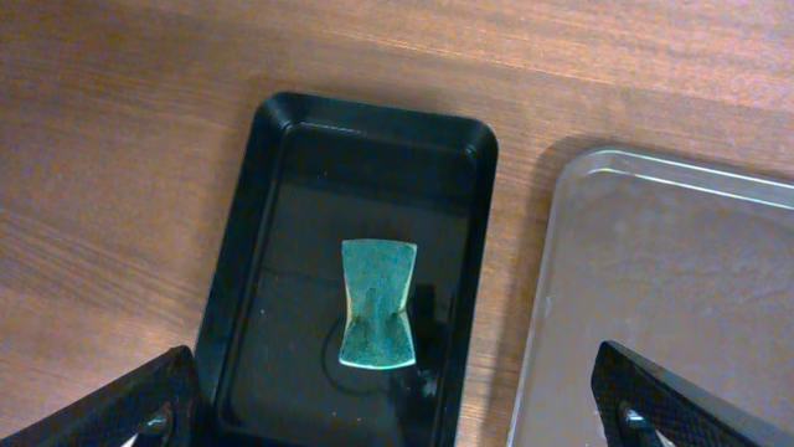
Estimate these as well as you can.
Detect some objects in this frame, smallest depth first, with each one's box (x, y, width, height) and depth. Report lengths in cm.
1. green cloth: [339, 240, 78, 130], 29.4 cm
2. gray tray: [509, 148, 285, 298], 31.2 cm
3. black tray: [195, 93, 302, 353], 34.1 cm

